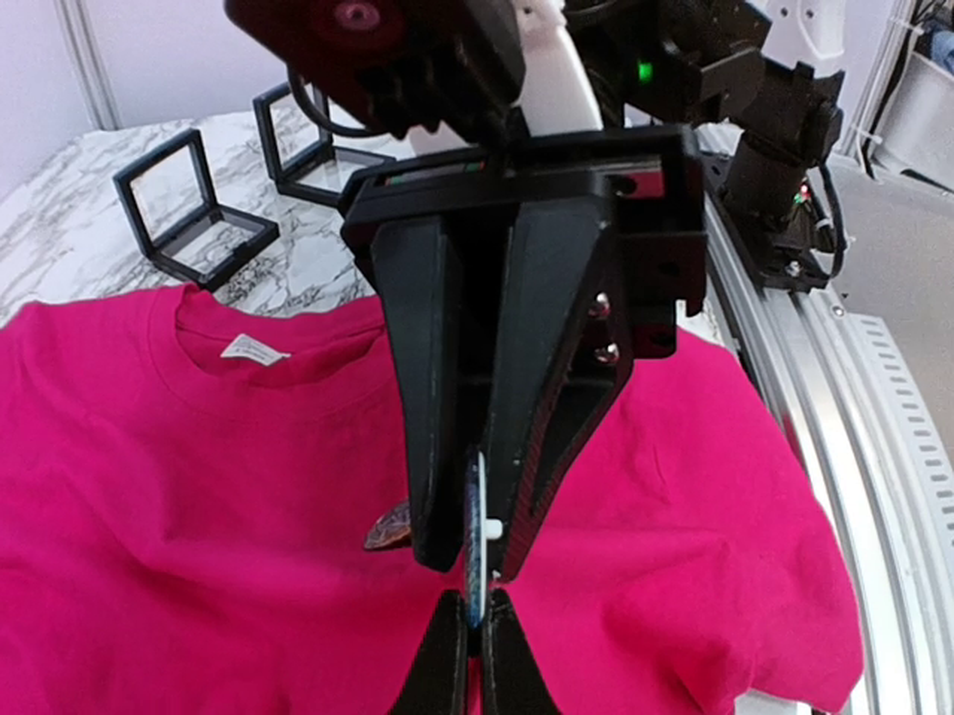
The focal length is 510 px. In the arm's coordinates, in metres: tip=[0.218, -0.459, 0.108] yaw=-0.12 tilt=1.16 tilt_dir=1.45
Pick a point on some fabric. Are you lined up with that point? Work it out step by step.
Fabric: at (194, 499)
Where the gripper would land if it went straight down: (474, 612)
Offset right in the image ≈ -0.115 m
Offset up in the image ≈ 0.053 m
Image right, in the arm's axes = (cos(yaw), sin(yaw)) = (cos(-0.12), sin(-0.12)) = (0.993, -0.120)
Image up, in the arm's axes = (-sin(yaw), cos(yaw)) = (0.120, 0.993)
Move = offset right × image right + offset up × image up = -0.115 × (0.993, -0.120) + 0.053 × (0.120, 0.993) = (-0.108, 0.066) m
Goal = tip + move = (0.218, -0.459) + (-0.108, 0.066) = (0.110, -0.393) m
Distance to move = √((-0.108)² + 0.066²) = 0.127 m
Lined up (within 0.02 m)? 0.127 ≥ 0.02, so no
